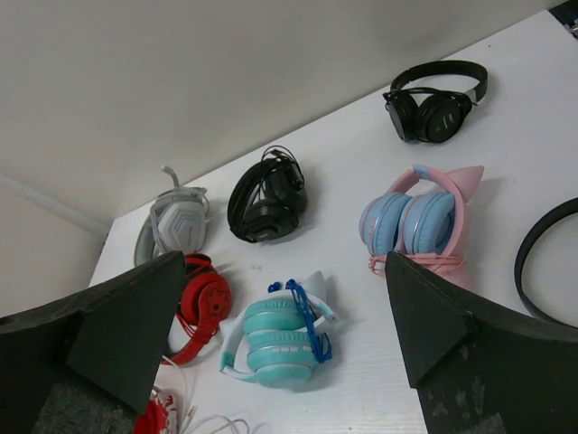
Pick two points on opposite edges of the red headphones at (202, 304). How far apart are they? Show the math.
Real span: about 14.7 cm
Opposite edges: (192, 358), (211, 265)
Span in the image = sqrt((211 - 192)^2 + (358 - 265)^2) = 95 px
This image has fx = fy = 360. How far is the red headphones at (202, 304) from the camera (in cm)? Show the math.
Distance from the camera = focal length * real span / span in the image = 360 * 14.7 / 95 = 55.7 cm
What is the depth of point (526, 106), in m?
0.489
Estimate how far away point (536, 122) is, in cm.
46.8
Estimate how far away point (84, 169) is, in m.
0.857
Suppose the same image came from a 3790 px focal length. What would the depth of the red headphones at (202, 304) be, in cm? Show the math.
Distance from the camera = focal length * real span / span in the image = 3790 * 14.7 / 95 = 586.5 cm
